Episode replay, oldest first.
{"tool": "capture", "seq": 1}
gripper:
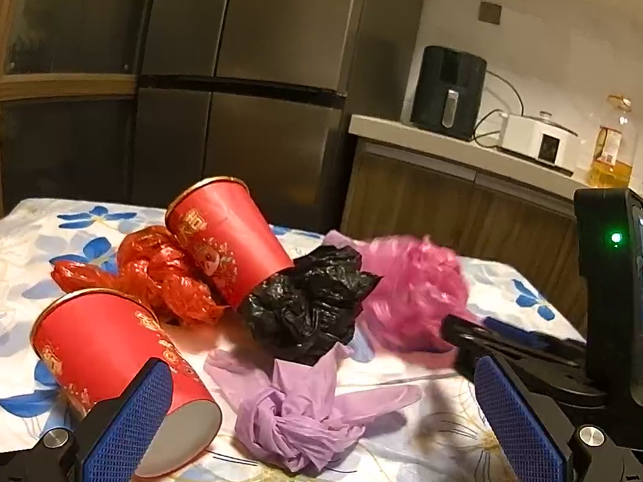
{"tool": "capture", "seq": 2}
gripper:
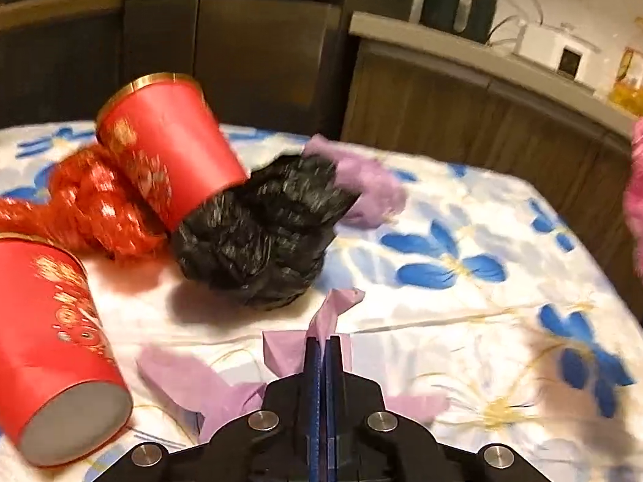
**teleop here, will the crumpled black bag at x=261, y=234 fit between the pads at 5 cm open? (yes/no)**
No

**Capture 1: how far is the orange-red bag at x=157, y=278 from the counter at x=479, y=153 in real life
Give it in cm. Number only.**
78.8

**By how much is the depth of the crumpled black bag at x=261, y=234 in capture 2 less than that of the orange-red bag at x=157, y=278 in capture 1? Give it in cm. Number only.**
6.0

